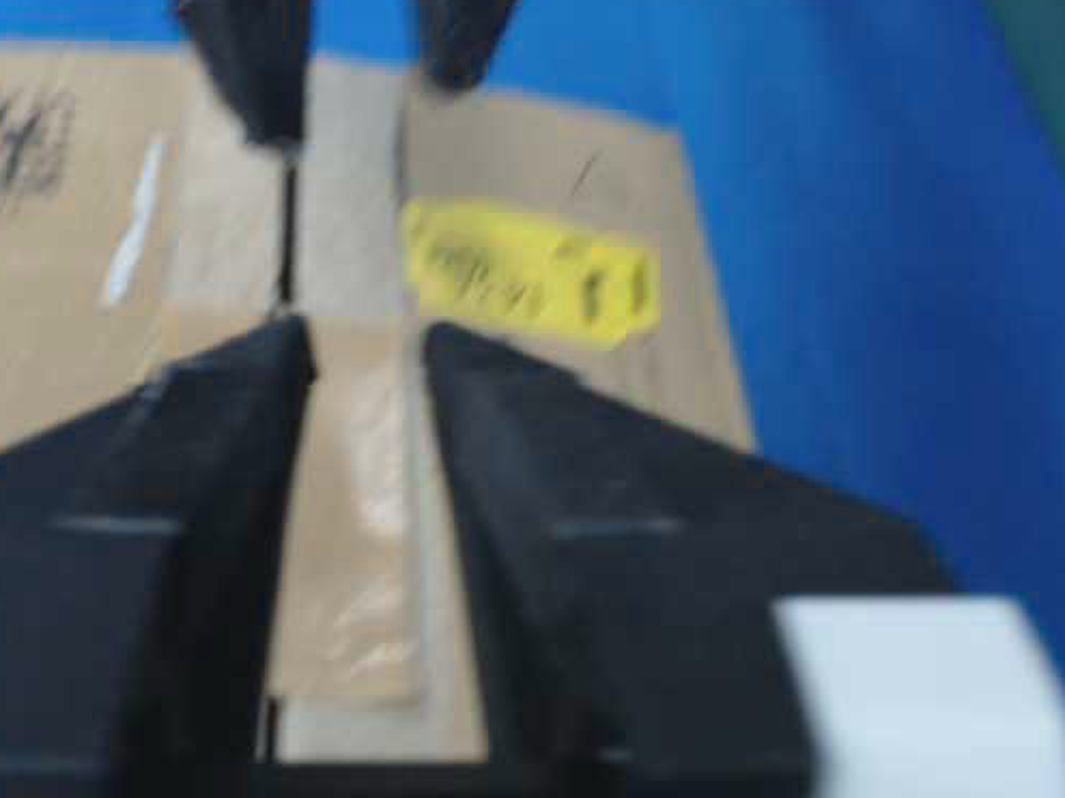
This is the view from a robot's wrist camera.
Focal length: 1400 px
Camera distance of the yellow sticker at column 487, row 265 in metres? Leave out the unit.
0.317
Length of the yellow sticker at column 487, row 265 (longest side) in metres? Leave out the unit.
0.061
